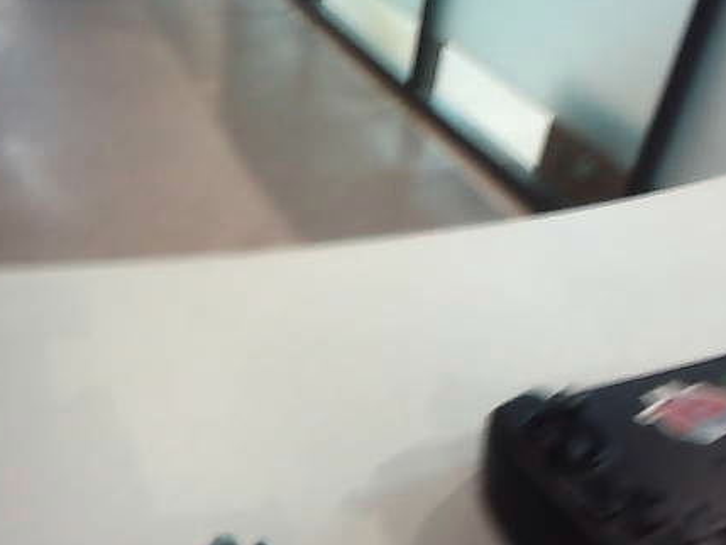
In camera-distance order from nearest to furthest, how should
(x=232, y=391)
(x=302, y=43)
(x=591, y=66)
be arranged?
(x=232, y=391) < (x=591, y=66) < (x=302, y=43)

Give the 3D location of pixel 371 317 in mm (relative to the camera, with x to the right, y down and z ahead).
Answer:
(4, 23, 394)

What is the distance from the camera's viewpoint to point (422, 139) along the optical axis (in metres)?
2.458

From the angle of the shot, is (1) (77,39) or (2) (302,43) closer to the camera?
(1) (77,39)

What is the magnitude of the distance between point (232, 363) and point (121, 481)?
8.0 centimetres

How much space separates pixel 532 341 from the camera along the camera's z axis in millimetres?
398

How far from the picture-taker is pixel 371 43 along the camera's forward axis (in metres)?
2.944

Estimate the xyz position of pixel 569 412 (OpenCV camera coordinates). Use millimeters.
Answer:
(79, 54, 301)

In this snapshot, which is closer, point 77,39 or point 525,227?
point 525,227

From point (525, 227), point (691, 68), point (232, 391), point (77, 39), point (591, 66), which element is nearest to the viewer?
point (232, 391)

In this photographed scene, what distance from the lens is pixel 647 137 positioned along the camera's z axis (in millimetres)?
1744

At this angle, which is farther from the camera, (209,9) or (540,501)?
(209,9)

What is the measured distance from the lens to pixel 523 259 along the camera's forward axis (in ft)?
1.526

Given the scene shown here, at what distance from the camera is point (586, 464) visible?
0.274m

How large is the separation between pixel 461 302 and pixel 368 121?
2.163 metres

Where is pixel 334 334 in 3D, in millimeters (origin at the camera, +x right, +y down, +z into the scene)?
(-14, 30, 377)

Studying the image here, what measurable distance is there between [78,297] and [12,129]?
1978 millimetres

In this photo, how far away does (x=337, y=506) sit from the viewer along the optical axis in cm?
29.0

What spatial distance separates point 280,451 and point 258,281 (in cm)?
11.9

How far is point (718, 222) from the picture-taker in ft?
1.782

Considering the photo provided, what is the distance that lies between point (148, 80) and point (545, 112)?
131.0 cm

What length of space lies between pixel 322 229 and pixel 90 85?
1078 mm

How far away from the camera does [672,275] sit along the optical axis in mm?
475
